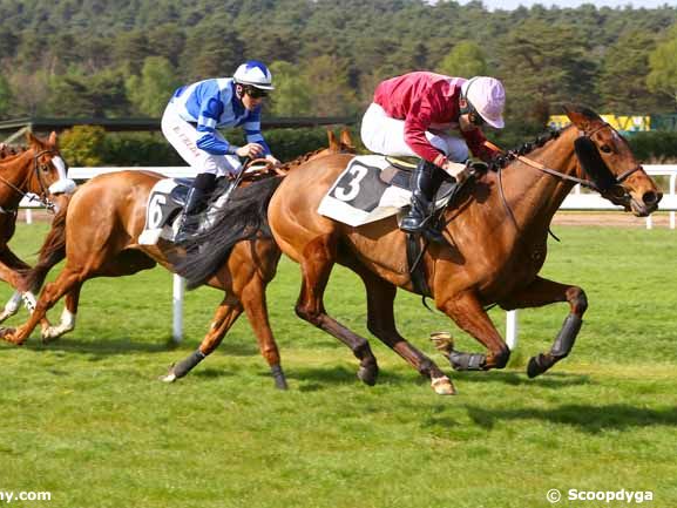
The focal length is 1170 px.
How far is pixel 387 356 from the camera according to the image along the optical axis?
7.46 meters

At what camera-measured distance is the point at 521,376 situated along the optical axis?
665 cm

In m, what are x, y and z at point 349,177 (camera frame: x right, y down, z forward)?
(0.05, -0.38, 5.89)

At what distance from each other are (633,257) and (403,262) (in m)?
7.57

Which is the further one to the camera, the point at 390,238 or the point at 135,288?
the point at 135,288

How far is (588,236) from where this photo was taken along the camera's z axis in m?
15.4

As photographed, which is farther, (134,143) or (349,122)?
(349,122)

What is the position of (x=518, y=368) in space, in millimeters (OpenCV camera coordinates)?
(1062, 680, 6942)

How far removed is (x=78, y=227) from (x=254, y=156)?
1277 mm

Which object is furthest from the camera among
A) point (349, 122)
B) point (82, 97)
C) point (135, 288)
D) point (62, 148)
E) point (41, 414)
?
point (82, 97)

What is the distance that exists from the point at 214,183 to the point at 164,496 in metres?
2.73

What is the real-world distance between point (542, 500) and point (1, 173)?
5.26 meters

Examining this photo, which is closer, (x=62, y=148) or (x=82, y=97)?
(x=62, y=148)

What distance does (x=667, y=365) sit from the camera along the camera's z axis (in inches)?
276

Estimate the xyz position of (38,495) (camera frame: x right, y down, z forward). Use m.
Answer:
(-1.09, 0.88, 4.27)

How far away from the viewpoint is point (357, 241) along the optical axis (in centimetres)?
588

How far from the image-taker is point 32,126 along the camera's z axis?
30.3m

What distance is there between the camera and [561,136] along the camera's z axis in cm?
545

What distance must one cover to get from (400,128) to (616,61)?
7062cm

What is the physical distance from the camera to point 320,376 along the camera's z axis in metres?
6.68

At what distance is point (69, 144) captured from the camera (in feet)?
85.8

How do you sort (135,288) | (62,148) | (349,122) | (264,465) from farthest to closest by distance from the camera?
1. (349,122)
2. (62,148)
3. (135,288)
4. (264,465)

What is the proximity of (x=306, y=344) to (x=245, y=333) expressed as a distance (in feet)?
2.02
